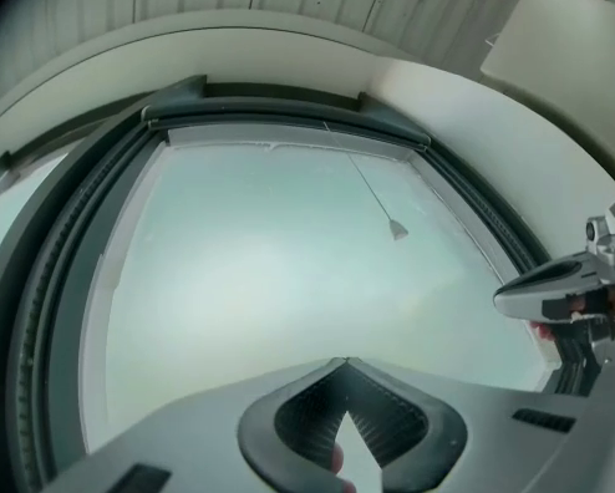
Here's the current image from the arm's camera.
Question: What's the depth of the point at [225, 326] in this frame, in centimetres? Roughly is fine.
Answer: About 19 cm.

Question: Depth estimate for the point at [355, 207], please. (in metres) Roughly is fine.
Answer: About 0.37 m.

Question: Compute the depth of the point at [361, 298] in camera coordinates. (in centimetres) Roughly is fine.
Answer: About 24 cm.

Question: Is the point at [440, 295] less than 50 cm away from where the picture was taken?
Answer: Yes.

